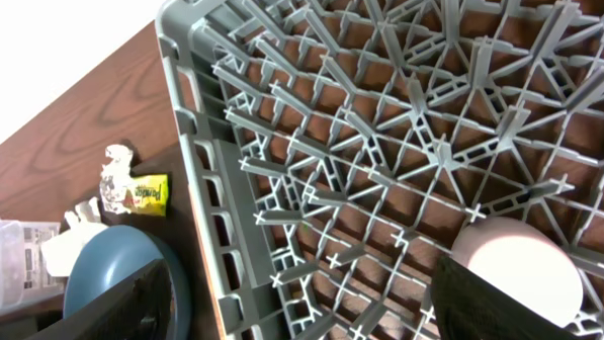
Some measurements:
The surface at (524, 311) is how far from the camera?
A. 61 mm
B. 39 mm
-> A
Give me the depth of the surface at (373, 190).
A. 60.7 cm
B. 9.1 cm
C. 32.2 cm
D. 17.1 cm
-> C
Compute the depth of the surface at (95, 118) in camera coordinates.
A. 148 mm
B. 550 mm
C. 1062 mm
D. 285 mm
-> B
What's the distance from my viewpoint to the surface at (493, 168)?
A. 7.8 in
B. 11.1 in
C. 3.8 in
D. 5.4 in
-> B
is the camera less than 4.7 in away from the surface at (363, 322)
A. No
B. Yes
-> A
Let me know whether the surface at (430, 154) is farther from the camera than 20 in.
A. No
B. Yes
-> A
